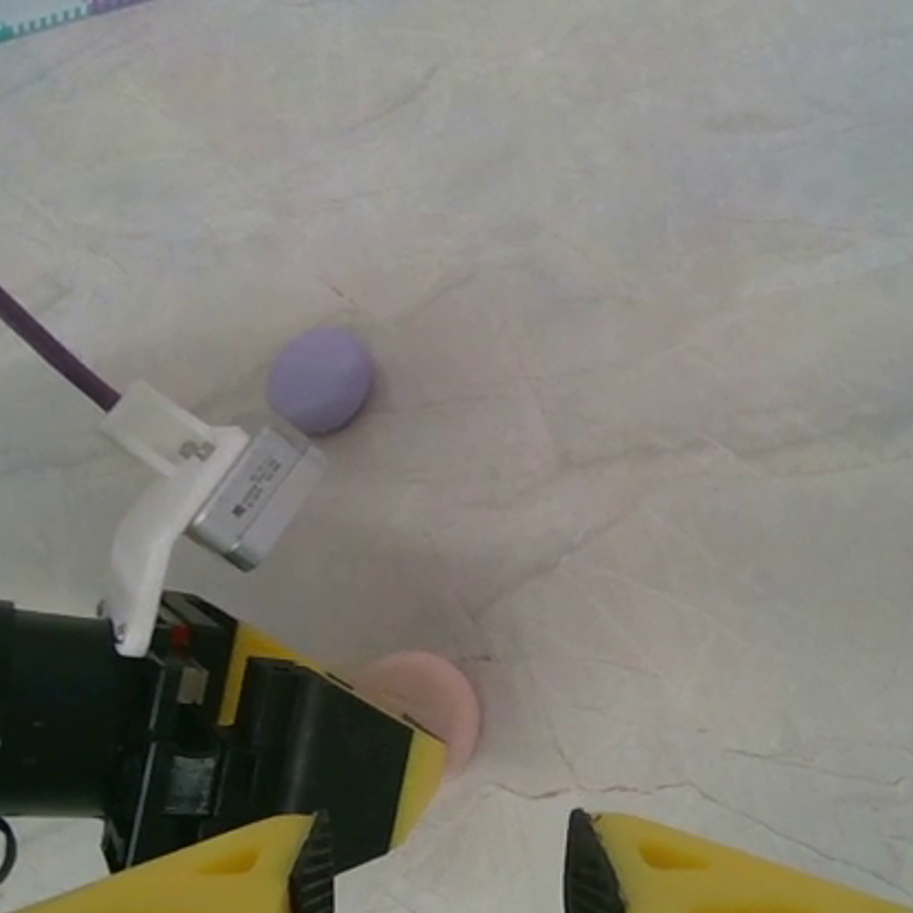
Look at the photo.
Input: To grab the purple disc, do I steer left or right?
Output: Left.
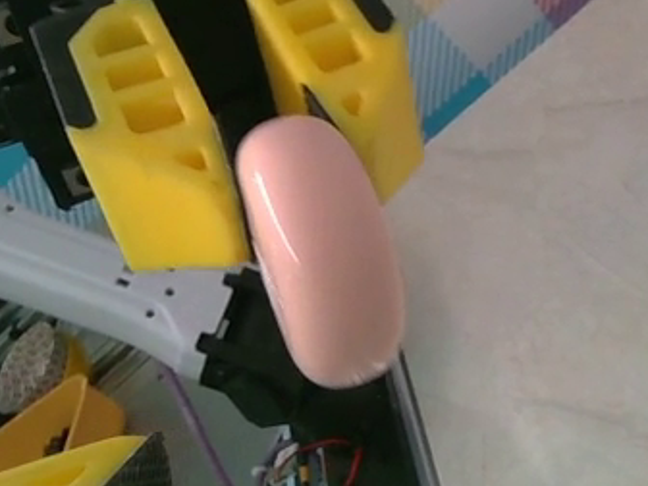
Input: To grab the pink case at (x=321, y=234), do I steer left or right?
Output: Left.
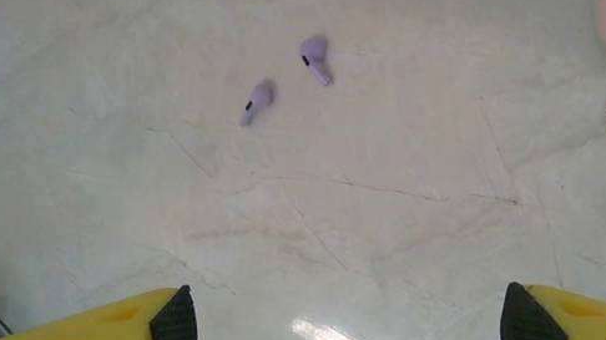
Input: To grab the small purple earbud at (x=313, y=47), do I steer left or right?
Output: Left.
